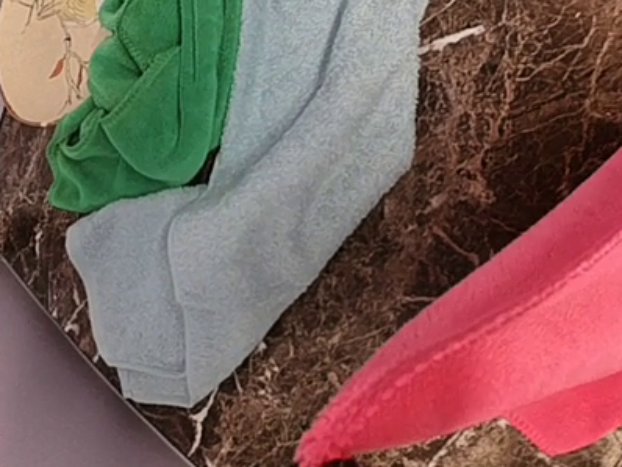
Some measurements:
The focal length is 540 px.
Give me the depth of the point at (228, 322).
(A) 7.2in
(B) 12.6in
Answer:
(B)
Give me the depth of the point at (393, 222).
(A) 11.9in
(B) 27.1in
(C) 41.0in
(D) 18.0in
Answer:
(A)
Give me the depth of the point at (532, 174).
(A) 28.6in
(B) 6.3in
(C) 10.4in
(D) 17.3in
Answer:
(C)
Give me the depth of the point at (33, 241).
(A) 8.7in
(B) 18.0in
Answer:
(B)
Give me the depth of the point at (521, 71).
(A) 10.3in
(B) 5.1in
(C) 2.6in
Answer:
(A)
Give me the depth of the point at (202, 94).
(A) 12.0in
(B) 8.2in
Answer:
(A)
